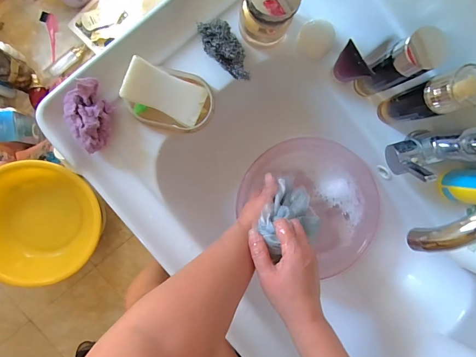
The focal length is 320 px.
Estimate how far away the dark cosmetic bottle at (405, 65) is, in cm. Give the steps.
Edges: (356, 92), (445, 36)
Real size ≈ 13.3 cm
Apparent size = √((445 - 356)² + (92 - 36)²) = 105 px
Depth = focal length · real size / apparent size = 320 · 13.3 / 105 = 40.5 cm
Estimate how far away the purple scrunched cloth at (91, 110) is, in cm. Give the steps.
Edges: (76, 80), (108, 139)
Real size ≈ 9.3 cm
Apparent size = √((108 - 76)² + (139 - 80)²) = 67 px
Depth = focal length · real size / apparent size = 320 · 9.3 / 67 = 44.4 cm
